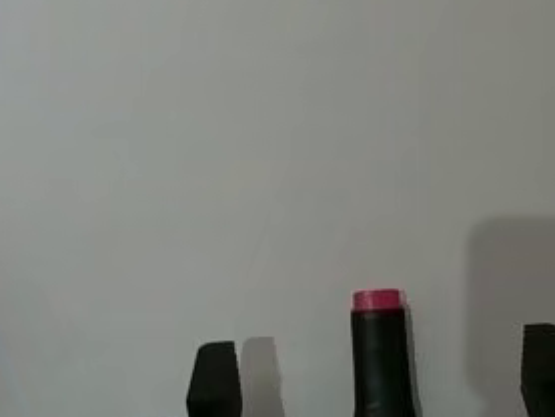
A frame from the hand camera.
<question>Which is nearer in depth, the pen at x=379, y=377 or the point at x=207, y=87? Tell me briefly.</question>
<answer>It looks like the pen at x=379, y=377 is nearer.</answer>
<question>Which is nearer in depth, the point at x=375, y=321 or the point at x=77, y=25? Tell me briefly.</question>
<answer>It looks like the point at x=375, y=321 is nearer.</answer>
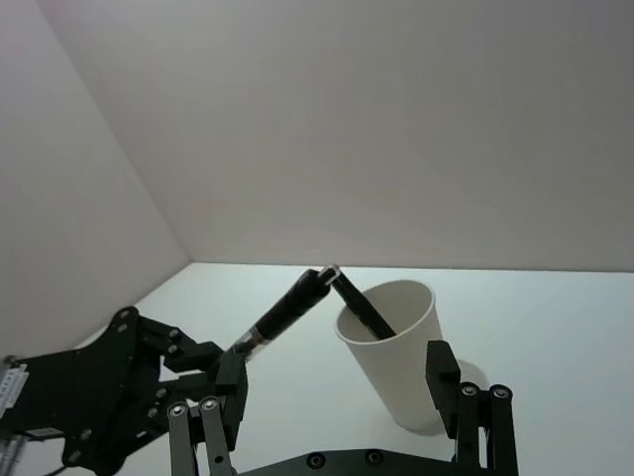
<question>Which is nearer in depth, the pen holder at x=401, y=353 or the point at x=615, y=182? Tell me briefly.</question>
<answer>It looks like the pen holder at x=401, y=353 is nearer.</answer>
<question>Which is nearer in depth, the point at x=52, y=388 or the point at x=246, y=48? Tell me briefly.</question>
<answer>It looks like the point at x=52, y=388 is nearer.</answer>
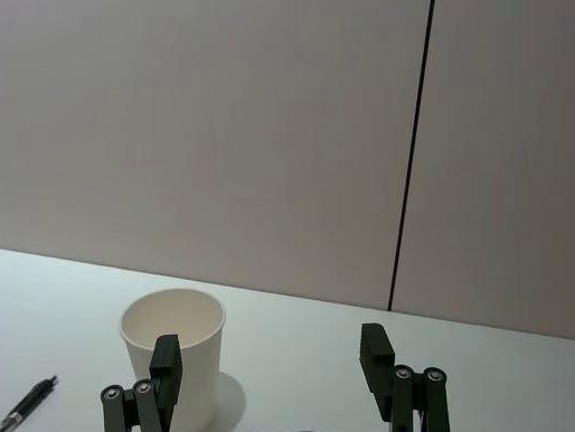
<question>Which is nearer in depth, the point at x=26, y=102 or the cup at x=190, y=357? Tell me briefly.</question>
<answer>It looks like the cup at x=190, y=357 is nearer.</answer>
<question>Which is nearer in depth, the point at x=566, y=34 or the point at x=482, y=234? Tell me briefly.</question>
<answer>It looks like the point at x=566, y=34 is nearer.</answer>
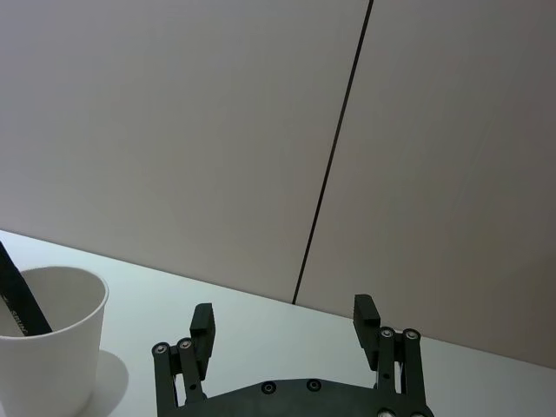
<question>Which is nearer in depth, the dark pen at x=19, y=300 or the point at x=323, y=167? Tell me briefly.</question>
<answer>It looks like the dark pen at x=19, y=300 is nearer.</answer>
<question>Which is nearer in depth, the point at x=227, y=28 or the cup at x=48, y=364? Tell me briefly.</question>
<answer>It looks like the cup at x=48, y=364 is nearer.</answer>
